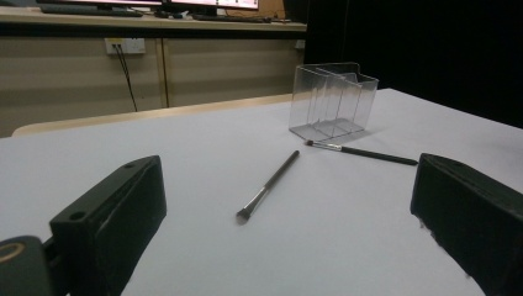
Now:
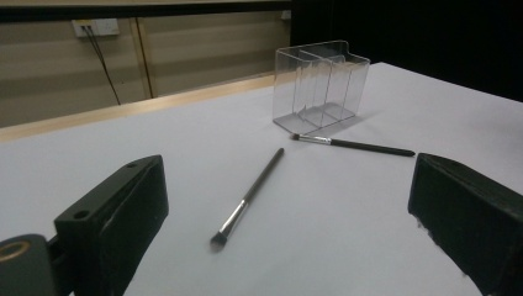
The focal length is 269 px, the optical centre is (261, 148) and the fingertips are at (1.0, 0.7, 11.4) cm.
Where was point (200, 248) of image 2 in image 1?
[226, 221]
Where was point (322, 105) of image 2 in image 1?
[334, 120]
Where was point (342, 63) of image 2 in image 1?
[353, 81]
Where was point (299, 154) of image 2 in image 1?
[312, 157]
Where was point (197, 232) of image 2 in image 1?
[222, 210]
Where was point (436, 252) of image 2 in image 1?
[438, 252]
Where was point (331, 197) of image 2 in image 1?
[341, 192]
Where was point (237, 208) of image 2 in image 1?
[259, 192]
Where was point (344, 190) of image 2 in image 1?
[353, 187]
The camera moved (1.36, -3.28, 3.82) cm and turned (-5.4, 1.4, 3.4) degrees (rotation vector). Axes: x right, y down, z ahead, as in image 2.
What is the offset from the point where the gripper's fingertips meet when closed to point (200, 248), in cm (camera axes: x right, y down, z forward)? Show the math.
In image 1: (226, 221)
Lens distortion: small
Without the rotation = (226, 221) rotated by (5.4, -1.4, -3.4) degrees = (224, 197)
Shift in y = 197 - 248 = -51 px
Pixels from centre = 197 - 148 = 49 px
Depth = (focal length * move down - pixels from centre * move ahead) / shift = (269 * (-3.28) - 49 * 3.82) / (-51) = (-882.32 - 187.18) / (-51) = -1069.5 / (-51) = 21.0 cm
Right of the camera = (x - centre x) * depth / focal length = (200 - 261) * 21.0 / 269 = -4.8 cm
Down from the camera = (y - centre y) * depth / focal length = (248 - 148) * 21.0 / 269 = 7.8 cm
Offset = (right, down, depth) - fingertips = (-4.8, 7.8, 21.0) - (1.0, 0.7, 11.4) = (-5.8, 7.1, 9.6) cm
Between the fingers? no
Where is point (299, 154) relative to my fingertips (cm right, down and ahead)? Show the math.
In image 1: (312, 157)
Lens distortion: small
Without the rotation = (312, 157) rotated by (5.4, -1.4, -3.4) degrees = (305, 129)
Shift in y = 129 - 154 = -25 px
Pixels from centre = 129 - 148 = -19 px
Depth = (focal length * move down - pixels from centre * move ahead) / shift = (269 * (-3.28) - (-19) * 3.82) / (-25) = (-882.32 - (-72.58)) / (-25) = -809.74 / (-25) = 32.4 cm
Right of the camera = (x - centre x) * depth / focal length = (299 - 261) * 32.4 / 269 = 4.6 cm
Down from the camera = (y - centre y) * depth / focal length = (154 - 148) * 32.4 / 269 = 0.7 cm
Offset = (right, down, depth) - fingertips = (4.6, 0.7, 32.4) - (1.0, 0.7, 11.4) = (3.6, 0.0, 21.0) cm
Between the fingers? no
